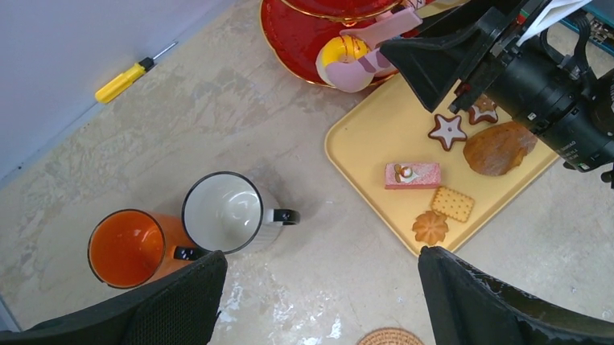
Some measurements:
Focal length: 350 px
> Suppose the yellow donut is pushed on its left side, camera view. Does it slide toward the orange mug?
no
> If a robot sorting these two by position mixed up its rule and ordered them right-to-left instead of left-to-right, which comes first, the orange mug or the yellow donut?
the yellow donut
> In a y-up frame laid over the photo, is the y component of the offset vector from the orange mug toward the yellow donut negative or positive?
positive
> A curtain is raised over the photo from its bottom edge. Which of the yellow donut or the orange mug gets covered first?
the orange mug
